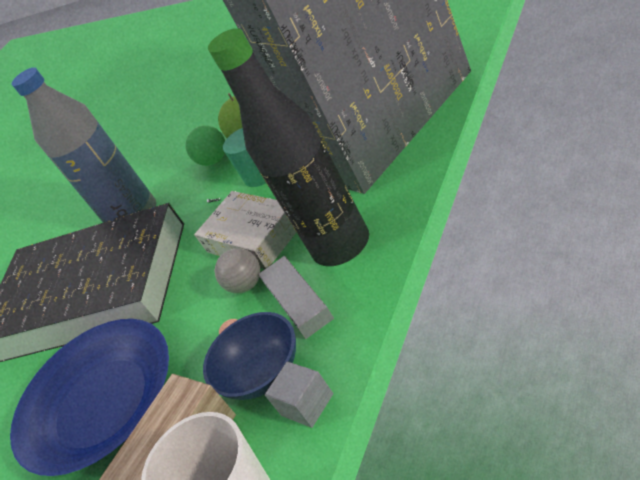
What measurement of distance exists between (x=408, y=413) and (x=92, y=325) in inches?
27.79

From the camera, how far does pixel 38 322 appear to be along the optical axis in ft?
2.619

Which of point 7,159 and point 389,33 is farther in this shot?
point 7,159

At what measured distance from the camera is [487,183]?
1.662 m

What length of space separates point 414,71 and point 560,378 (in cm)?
68.8

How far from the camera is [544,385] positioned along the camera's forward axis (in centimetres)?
127.7

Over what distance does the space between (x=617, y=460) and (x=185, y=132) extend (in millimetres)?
768

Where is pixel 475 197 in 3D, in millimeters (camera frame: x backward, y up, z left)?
(-1648, 89, -324)

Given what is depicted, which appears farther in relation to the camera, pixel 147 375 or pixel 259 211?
pixel 259 211

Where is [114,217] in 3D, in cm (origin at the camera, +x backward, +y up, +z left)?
(-89.6, 2.5, 23.3)

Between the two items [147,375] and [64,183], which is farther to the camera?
[64,183]

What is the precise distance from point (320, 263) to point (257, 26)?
0.720 feet

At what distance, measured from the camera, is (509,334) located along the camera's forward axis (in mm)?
1374

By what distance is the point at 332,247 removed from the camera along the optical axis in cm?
71.2

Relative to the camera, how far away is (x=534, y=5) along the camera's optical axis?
205.9 centimetres

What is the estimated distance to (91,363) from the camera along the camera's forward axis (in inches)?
30.05

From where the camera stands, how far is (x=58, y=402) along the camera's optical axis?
0.745m
